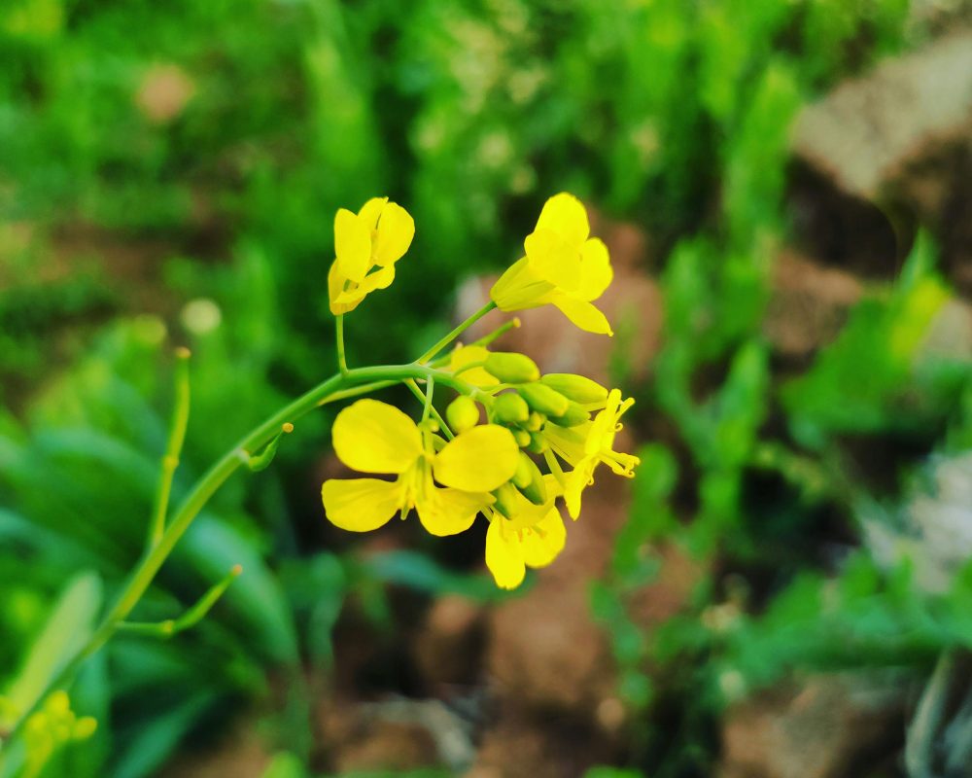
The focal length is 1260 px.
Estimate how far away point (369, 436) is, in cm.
10.6
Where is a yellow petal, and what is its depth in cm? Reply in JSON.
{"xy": [376, 438], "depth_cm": 10.6}
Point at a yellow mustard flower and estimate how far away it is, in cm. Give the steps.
Position in the image: (414, 470)
Edge pixels: (325, 481), (513, 472)
Apparent span = √((513 - 325)² + (481 - 472)²) = 188 px
Physical span ≈ 1.6 cm
Distance = focal length · physical span / apparent span = 1260 · 1.6 / 188 = 10.7 cm
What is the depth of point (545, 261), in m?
0.112
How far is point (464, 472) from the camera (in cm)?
10.5
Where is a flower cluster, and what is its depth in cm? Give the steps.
Position in the image: (491, 406)
Edge pixels: (497, 582), (549, 199)
Apparent span = √((549 - 497)² + (582 - 199)²) = 387 px
Physical span ≈ 3.4 cm
Distance = focal length · physical span / apparent span = 1260 · 3.4 / 387 = 11.1 cm
